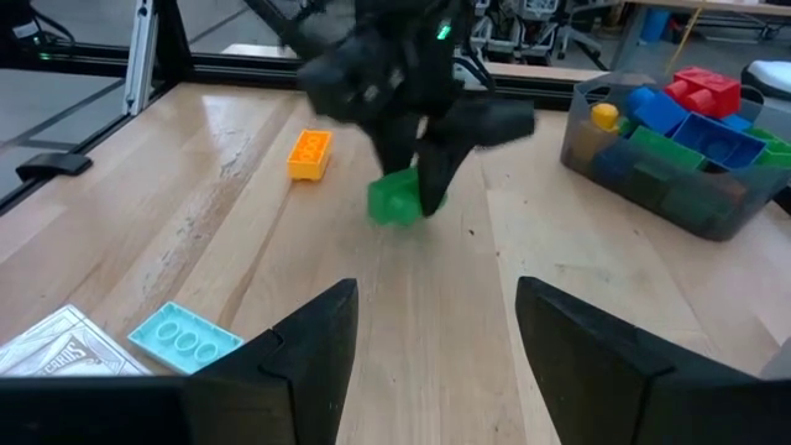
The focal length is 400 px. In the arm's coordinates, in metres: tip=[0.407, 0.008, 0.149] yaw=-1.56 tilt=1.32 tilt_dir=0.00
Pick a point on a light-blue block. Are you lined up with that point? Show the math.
Light-blue block: pixel (182, 340)
Where the gripper would land if lowered straight down: below the picture
Gap right in the picture ≈ -0.138 m
Gap up in the picture ≈ 0.079 m
Picture right, in the arm's axes = (cos(yaw), sin(yaw)) = (cos(-1.56), sin(-1.56)) = (0.011, -1.000)
Picture up, in the arm's axes = (-sin(yaw), cos(yaw)) = (1.000, 0.011)
Move = gap right * picture right + gap up * picture up = -0.138 * (0.011, -1.000) + 0.079 * (1.000, 0.011) = (0.077, 0.139) m
Goal = tip + move = (0.407, 0.008) + (0.077, 0.139) = (0.484, 0.147) m
Distance to move = sqrt(0.077^2 + 0.139^2) = 0.159 m
Lined up (within 0.02 m)? 0.159 >= 0.02, so no
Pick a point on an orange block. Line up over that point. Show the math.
Orange block: pixel (309, 156)
Where the gripper would land if lowered straight down: below the picture
Gap right in the picture ≈ -0.094 m
Gap up in the picture ≈ 0.283 m
Picture right, in the arm's axes = (cos(yaw), sin(yaw)) = (cos(-1.56), sin(-1.56)) = (0.011, -1.000)
Picture up, in the arm's axes = (-sin(yaw), cos(yaw)) = (1.000, 0.011)
Move = gap right * picture right + gap up * picture up = -0.094 * (0.011, -1.000) + 0.283 * (1.000, 0.011) = (0.282, 0.097) m
Goal = tip + move = (0.407, 0.008) + (0.282, 0.097) = (0.689, 0.105) m
Distance to move = sqrt(0.282^2 + 0.097^2) = 0.298 m
Already lined up (within 0.02 m)? 0.298 >= 0.02, so no
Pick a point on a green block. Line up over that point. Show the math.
Green block: pixel (665, 148)
Where the gripper would land if lowered straight down: below the picture
Gap right in the picture ≈ 0.235 m
Gap up in the picture ≈ 0.257 m
Picture right, in the arm's axes = (cos(yaw), sin(yaw)) = (cos(-1.56), sin(-1.56)) = (0.011, -1.000)
Picture up, in the arm's axes = (-sin(yaw), cos(yaw)) = (1.000, 0.011)
Move = gap right * picture right + gap up * picture up = 0.235 * (0.011, -1.000) + 0.257 * (1.000, 0.011) = (0.260, -0.232) m
Goal = tip + move = (0.407, 0.008) + (0.260, -0.232) = (0.667, -0.224) m
Distance to move = sqrt(0.260^2 + (-0.232)^2) = 0.348 m
Already lined up (within 0.02 m)? 0.348 >= 0.02, so no
